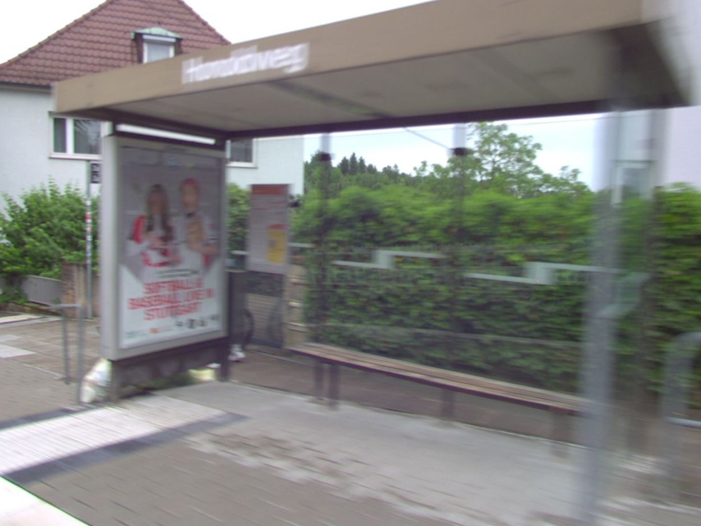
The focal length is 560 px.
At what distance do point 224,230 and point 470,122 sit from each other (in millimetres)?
2615

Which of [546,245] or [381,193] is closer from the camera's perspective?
[546,245]

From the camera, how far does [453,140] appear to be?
167 inches

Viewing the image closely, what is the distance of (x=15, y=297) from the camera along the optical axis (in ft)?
43.4

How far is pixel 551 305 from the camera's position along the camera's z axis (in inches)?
231

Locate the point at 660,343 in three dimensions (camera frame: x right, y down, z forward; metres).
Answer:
(2.91, 0.74, 5.47)

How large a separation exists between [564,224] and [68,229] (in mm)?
10251

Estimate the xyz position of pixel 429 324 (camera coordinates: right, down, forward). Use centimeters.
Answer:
(92, 70, 665)

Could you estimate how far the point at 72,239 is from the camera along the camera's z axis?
12018 mm

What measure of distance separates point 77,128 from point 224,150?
14528mm

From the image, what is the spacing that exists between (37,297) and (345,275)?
9056mm

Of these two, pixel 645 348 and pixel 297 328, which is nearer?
pixel 645 348

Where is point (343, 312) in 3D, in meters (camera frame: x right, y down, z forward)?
(-0.09, 0.63, 7.30)

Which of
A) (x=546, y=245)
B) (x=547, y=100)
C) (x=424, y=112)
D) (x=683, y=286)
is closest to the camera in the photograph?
(x=547, y=100)

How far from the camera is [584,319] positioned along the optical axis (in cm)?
584

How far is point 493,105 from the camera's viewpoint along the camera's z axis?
406cm

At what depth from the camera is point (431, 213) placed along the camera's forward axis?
6624mm

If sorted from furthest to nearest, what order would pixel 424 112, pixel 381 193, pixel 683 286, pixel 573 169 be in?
pixel 573 169, pixel 381 193, pixel 683 286, pixel 424 112

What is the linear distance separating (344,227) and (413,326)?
1487mm

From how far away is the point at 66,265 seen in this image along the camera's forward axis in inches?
451

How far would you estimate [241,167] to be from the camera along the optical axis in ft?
18.0

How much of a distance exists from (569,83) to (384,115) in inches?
58.2

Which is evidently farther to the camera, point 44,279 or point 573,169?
point 573,169
